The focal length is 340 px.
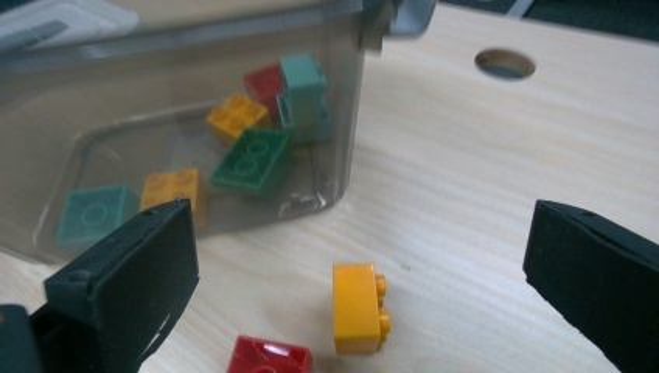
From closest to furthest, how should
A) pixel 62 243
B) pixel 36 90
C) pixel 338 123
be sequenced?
pixel 36 90 < pixel 338 123 < pixel 62 243

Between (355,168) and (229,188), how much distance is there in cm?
9.3

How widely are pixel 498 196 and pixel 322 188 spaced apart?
111 millimetres

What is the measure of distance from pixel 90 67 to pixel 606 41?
0.397 meters

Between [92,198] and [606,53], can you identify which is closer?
[92,198]

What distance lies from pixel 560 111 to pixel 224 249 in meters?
0.260

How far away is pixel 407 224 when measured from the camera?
20.1cm

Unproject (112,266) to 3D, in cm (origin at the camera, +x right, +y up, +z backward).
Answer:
(-3.7, -1.4, -5.7)

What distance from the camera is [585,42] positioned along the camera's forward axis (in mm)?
307

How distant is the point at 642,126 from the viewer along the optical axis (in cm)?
23.9

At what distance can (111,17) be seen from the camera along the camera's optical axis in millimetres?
365

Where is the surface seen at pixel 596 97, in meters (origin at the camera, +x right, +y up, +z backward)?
(0.208, 0.069, -0.260)

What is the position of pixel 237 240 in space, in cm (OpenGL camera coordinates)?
(-5.5, -3.2, -20.1)

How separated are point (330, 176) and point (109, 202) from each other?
0.106 metres

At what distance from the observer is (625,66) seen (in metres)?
0.283

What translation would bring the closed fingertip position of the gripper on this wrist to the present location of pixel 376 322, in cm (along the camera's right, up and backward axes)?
(1.1, -5.0, -2.7)

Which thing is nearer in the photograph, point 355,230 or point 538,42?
point 355,230

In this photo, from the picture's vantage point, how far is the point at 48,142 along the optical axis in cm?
11.9

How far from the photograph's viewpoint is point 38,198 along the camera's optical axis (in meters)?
0.144

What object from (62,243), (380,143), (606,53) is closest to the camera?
(62,243)

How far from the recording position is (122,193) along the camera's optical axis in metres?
0.152

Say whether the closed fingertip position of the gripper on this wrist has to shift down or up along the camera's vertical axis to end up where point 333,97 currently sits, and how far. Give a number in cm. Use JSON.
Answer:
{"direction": "up", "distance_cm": 4.2}

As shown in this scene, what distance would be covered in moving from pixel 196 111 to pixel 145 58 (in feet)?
0.102

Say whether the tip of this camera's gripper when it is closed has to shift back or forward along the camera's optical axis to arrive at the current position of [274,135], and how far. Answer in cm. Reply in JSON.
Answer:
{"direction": "forward", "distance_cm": 3.0}

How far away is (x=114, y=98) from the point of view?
10.9 centimetres

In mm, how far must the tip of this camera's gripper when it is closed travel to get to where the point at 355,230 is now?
91

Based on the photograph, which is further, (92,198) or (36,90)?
(92,198)
